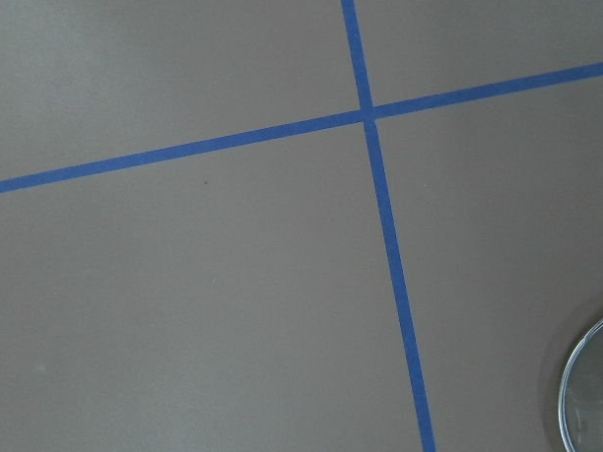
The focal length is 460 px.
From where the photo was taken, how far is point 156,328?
0.379m

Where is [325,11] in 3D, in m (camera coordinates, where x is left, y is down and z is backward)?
(-0.019, -0.172, -0.366)

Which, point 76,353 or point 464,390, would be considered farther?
point 76,353

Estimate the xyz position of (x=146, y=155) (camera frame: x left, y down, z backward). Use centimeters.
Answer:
(12.8, -5.9, -37.8)

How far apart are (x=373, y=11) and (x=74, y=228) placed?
30.3 cm

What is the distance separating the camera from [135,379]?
38.1 centimetres

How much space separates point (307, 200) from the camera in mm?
369

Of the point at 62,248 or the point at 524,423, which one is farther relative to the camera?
the point at 62,248

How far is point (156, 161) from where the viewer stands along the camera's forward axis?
0.378 m

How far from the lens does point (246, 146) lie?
0.372m

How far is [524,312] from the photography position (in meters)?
0.356

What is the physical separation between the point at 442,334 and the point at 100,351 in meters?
0.282

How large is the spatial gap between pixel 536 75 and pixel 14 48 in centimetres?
42.9

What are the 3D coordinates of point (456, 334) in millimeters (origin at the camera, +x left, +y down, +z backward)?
(-123, 86, -361)

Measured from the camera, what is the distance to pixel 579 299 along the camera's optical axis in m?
0.353

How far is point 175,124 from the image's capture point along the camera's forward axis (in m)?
0.376

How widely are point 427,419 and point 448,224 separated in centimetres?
15.6

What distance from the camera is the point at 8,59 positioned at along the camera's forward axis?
1.272ft

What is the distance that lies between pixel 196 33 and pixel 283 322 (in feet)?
0.807

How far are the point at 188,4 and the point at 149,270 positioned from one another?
0.221 meters

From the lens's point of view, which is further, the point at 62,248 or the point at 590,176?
the point at 62,248
